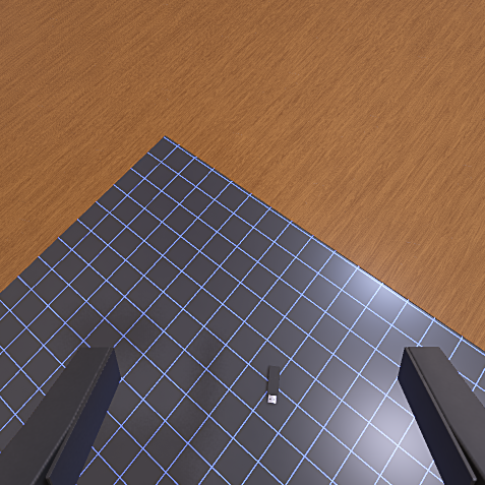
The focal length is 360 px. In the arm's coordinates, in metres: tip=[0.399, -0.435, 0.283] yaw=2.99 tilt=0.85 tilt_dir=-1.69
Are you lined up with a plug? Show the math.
Plug: at (274, 383)
Where the gripper would land if lowered straight down: (270, 383)
Offset right in the image ≈ 0.004 m
Offset up in the image ≈ 0.000 m
Image right, in the arm's axes = (cos(yaw), sin(yaw)) = (cos(2.99), sin(2.99)) = (-0.989, 0.151)
Image up, in the arm's axes = (-sin(yaw), cos(yaw)) = (-0.151, -0.989)
Move = offset right × image right + offset up × image up = 0.004 × (-0.989, 0.151) + 0.000 × (-0.151, -0.989) = (-0.004, 0.001) m
Goal = tip + move = (0.399, -0.435) + (-0.004, 0.001) = (0.395, -0.434) m
Length of the move = √((-0.004)² + 0.001²) = 0.004 m
Lined up (within 0.02 m)? 0.004 < 0.02, so yes
